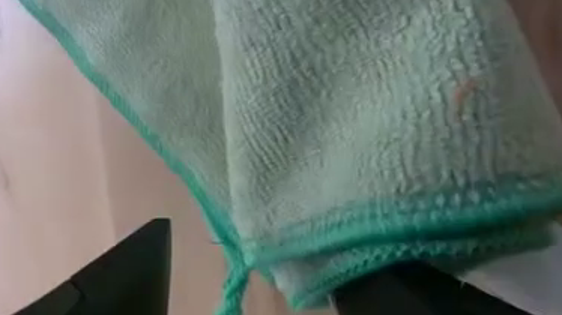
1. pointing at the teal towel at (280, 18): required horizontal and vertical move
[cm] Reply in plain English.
The horizontal and vertical correction to target the teal towel is 0.2 centimeters right and 4.9 centimeters up.
